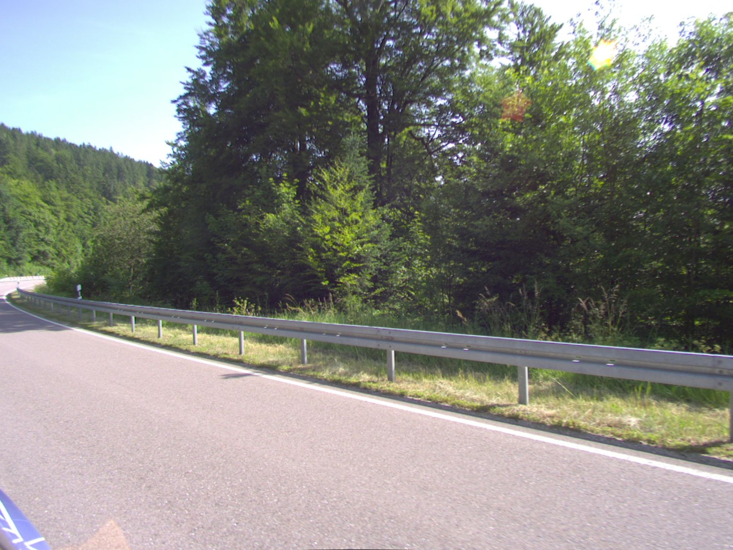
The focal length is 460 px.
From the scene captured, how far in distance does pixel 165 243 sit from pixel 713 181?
41.5m

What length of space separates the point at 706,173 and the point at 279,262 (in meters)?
12.3

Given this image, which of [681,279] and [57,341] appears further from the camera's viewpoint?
[57,341]

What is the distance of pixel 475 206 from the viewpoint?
13.1 metres

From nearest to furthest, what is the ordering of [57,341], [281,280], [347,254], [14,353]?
[14,353] → [57,341] → [347,254] → [281,280]

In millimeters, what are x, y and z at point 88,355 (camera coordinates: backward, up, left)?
(-9332, -1613, 5726)

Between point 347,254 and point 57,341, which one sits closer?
point 57,341

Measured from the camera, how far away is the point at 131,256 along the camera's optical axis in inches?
2195

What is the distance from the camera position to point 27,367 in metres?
7.97

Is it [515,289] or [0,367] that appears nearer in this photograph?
[0,367]

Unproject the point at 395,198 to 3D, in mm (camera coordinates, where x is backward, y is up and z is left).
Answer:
(-24265, 3967, -1534)

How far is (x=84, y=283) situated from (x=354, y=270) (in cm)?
2390

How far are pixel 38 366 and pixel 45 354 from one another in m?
1.56

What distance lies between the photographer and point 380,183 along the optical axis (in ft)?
70.4

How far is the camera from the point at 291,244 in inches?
621

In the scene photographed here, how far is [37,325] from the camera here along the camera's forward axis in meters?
15.9

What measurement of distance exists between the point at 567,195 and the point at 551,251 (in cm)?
139

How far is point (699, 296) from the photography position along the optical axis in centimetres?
942

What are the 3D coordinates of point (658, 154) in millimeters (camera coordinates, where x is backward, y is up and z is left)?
(-9728, 2480, -6152)

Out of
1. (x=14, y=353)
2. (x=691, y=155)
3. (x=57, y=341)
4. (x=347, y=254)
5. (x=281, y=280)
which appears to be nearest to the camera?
(x=691, y=155)

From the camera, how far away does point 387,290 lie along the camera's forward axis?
52.8 feet

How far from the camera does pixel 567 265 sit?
9.99 meters

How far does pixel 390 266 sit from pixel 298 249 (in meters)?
3.36
